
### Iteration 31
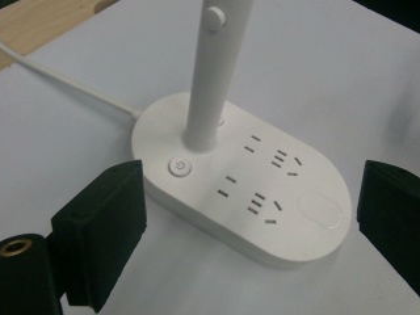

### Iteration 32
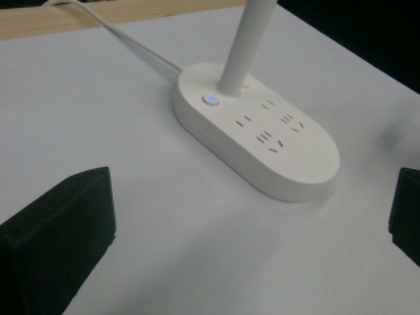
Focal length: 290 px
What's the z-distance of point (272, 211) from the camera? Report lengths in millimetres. 241 millimetres
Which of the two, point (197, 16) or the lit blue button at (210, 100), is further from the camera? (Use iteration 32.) point (197, 16)
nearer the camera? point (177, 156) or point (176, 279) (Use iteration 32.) point (176, 279)
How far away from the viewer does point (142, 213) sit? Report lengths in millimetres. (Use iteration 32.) 212 millimetres
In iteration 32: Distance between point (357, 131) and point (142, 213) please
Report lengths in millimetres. 290 millimetres
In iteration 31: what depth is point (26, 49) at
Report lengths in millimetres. 302 millimetres
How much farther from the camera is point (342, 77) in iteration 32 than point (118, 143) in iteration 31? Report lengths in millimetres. 200 millimetres
